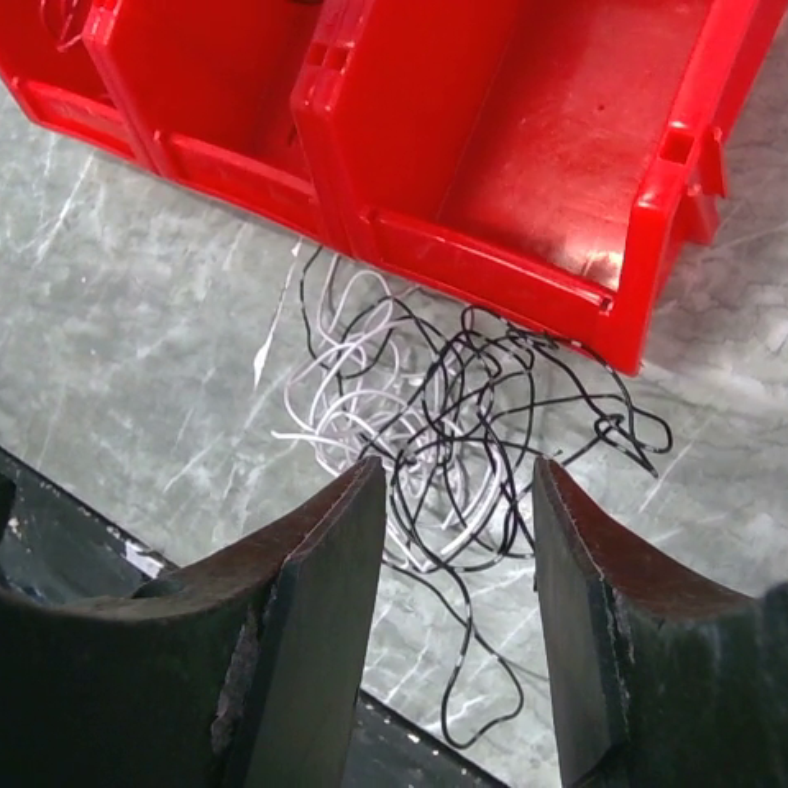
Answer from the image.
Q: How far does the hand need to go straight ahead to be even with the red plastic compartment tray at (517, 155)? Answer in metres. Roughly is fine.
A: About 0.16 m.
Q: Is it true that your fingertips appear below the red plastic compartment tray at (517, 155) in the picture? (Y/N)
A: Y.
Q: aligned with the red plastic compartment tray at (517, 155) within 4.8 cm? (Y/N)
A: Y.
